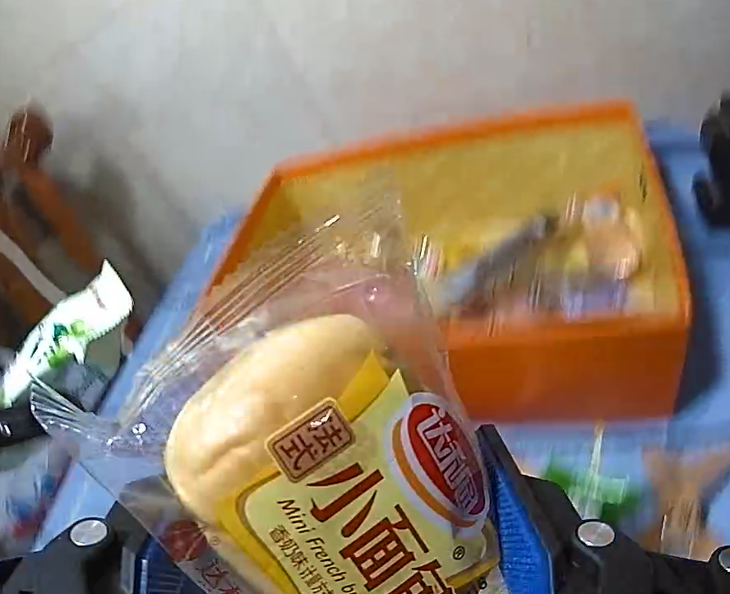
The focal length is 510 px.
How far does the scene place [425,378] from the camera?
9.9 cm

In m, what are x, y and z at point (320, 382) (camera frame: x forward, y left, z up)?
(0.088, 0.008, -0.015)

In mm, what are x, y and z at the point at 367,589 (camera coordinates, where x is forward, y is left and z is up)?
(85, -1, -56)

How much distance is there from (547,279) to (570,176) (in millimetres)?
103

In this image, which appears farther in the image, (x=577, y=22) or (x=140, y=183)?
(x=140, y=183)

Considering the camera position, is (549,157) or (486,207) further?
(486,207)

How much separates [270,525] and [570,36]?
44.2 centimetres

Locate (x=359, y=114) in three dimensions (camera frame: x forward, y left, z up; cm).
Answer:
(50.4, 0.5, 19.0)

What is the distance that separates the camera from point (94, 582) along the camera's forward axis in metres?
0.064

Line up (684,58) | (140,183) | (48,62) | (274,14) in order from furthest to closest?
(140,183)
(48,62)
(274,14)
(684,58)

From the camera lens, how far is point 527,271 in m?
0.384

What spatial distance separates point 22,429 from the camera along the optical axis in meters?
0.178

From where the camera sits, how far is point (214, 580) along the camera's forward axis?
84 millimetres

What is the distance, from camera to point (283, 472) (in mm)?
82

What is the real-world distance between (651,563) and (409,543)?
0.148 ft

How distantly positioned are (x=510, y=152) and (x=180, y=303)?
1.376 feet

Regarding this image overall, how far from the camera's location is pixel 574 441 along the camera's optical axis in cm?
30.7

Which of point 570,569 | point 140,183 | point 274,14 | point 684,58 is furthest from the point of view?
point 140,183

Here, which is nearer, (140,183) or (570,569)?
(570,569)

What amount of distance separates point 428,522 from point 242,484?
0.036m

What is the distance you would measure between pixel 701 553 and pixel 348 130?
0.493 metres

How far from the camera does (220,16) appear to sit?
0.442 metres

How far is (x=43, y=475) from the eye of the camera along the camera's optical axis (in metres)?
0.639
